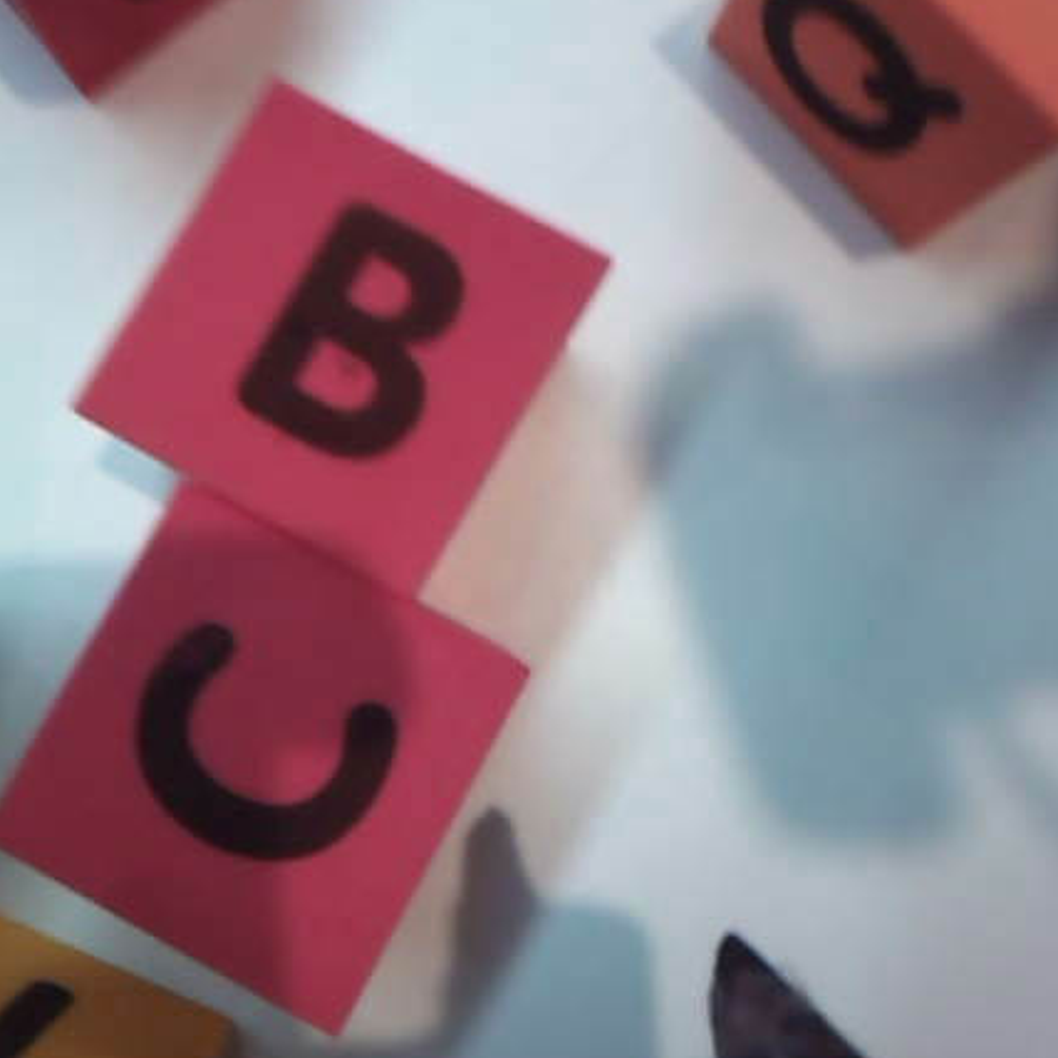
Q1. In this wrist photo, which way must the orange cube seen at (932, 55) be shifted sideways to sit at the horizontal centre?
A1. left

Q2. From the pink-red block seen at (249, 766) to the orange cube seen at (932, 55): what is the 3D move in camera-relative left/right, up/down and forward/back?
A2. 8.9 centimetres to the right; 9.2 centimetres up; 1.0 centimetres forward

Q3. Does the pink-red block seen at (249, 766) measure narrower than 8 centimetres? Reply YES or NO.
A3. YES

